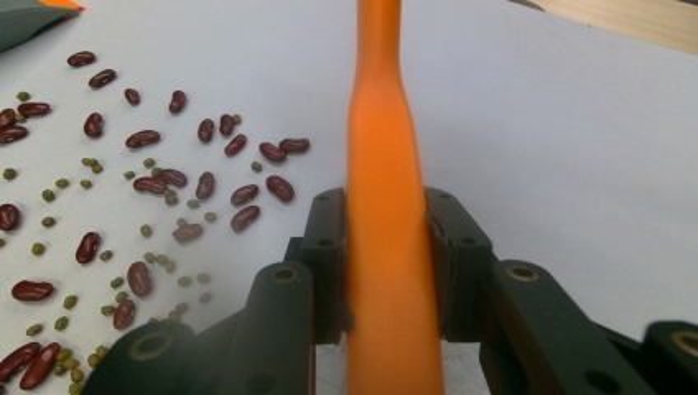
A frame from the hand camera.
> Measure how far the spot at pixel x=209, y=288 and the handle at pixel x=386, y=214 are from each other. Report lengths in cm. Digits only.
10.4
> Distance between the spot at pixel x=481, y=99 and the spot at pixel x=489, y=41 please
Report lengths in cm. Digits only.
5.4
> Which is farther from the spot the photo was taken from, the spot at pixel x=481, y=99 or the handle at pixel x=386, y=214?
spot at pixel x=481, y=99
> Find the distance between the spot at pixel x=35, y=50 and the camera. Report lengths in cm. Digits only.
22.8
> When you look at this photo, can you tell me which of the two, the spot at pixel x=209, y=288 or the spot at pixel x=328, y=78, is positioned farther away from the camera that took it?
spot at pixel x=328, y=78
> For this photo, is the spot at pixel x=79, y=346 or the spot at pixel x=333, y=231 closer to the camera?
spot at pixel x=333, y=231
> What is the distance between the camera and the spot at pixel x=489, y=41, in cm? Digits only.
23.5
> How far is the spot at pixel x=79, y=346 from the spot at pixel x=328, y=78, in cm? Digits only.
18.0
